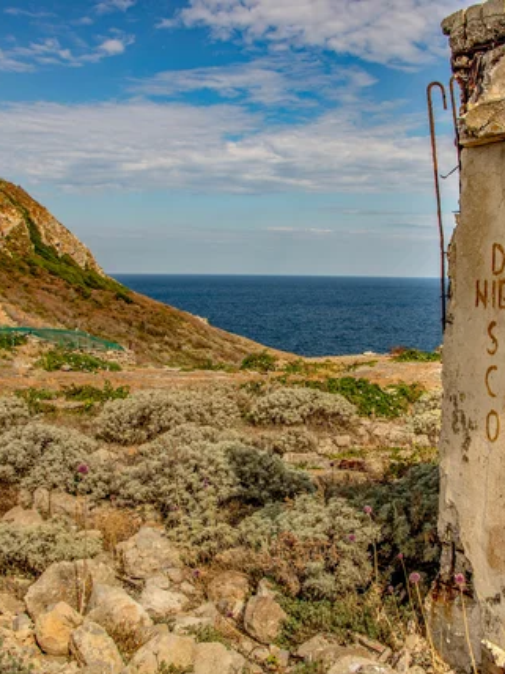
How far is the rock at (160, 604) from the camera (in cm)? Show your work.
Edges: (140, 594), (187, 605)
Actual size ≈ 36.4 cm
Apparent size = √((187 - 140)² + (605 - 594)²) = 48 px
Focal length ≈ 690 px
Depth = focal length × actual size / apparent size = 690 × 36.4 / 48 = 523.2 cm
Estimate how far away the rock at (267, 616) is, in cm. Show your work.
Edges: (264, 594), (264, 644)
Actual size ≈ 34.8 cm
Apparent size = 644 - 594 = 50 px
Depth = focal length × actual size / apparent size = 690 × 34.8 / 50 = 480.2 cm
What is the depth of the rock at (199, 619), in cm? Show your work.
Edges: (174, 629), (217, 609)
Actual size ≈ 33.8 cm
Apparent size = √((217 - 174)² + (629 - 609)²) = 47 px
Depth = focal length × actual size / apparent size = 690 × 33.8 / 47 = 496.2 cm
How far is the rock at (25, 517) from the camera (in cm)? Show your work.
Edges: (3, 515), (44, 520)
Actual size ≈ 37.6 cm
Apparent size = √((44 - 3)² + (520 - 515)²) = 41 px
Depth = focal length × actual size / apparent size = 690 × 37.6 / 41 = 632.8 cm
